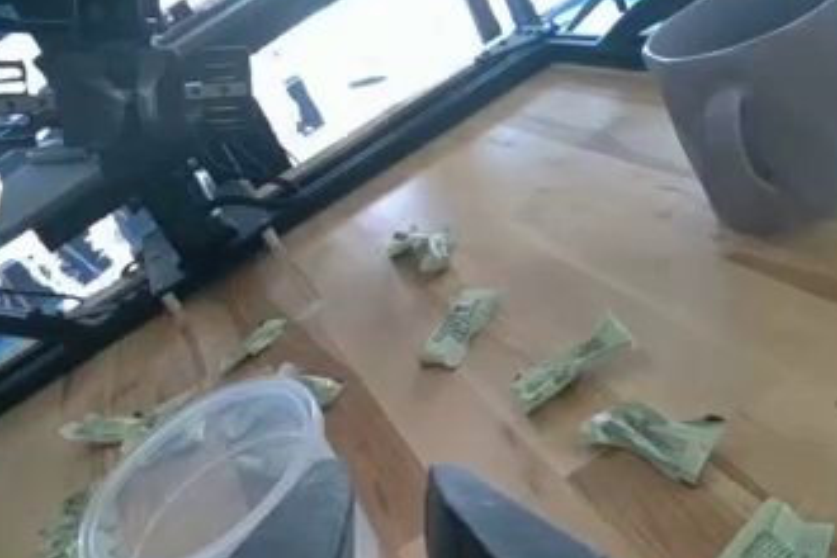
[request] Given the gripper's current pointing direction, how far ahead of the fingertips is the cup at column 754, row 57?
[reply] About 263 millimetres along the axis.
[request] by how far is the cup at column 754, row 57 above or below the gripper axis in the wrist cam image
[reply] Move 51 millimetres up.
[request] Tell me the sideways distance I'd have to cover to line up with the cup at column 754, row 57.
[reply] 169 millimetres to the right to line up with the cup at column 754, row 57.
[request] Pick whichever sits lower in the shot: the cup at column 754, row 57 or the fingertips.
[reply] The fingertips are lower in the shot.
